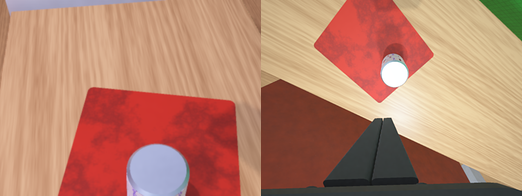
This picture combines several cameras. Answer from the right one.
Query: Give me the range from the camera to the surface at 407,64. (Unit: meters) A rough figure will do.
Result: Around 0.44 m.
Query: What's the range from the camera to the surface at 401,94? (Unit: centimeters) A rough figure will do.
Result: Its depth is about 49 cm.
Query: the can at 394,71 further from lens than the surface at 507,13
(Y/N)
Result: N
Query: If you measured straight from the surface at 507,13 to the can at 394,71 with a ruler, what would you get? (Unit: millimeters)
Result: It's about 870 mm.
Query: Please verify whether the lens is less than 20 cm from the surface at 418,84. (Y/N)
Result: N
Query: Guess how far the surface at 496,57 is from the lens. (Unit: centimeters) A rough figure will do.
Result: 44 cm from the camera.
